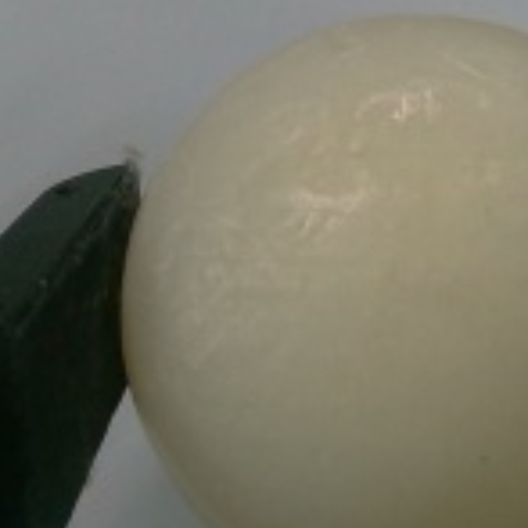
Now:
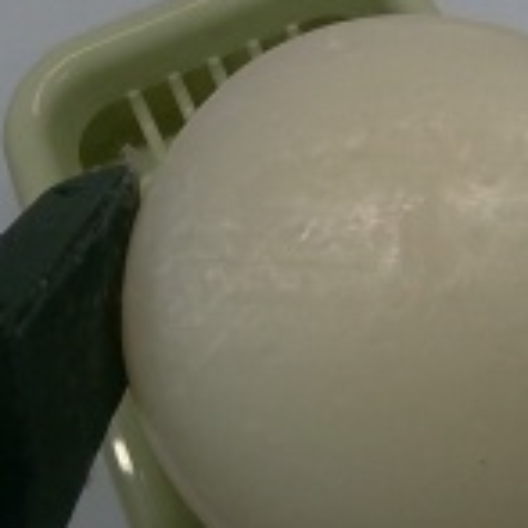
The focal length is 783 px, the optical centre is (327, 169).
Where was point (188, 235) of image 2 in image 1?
moved
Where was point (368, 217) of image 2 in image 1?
moved
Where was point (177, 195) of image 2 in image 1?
moved
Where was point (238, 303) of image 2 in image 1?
moved
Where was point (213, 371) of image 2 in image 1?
moved
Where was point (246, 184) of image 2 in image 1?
moved
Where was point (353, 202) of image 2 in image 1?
moved
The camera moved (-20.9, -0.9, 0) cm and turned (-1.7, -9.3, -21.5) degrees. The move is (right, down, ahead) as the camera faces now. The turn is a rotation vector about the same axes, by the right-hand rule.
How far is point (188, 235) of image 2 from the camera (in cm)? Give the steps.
In image 1: it moved, so can't triangulate
Depth by eye ≈ 7.7 cm
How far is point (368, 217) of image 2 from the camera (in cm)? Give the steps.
In image 1: it moved, so can't triangulate
Depth by eye ≈ 7.3 cm
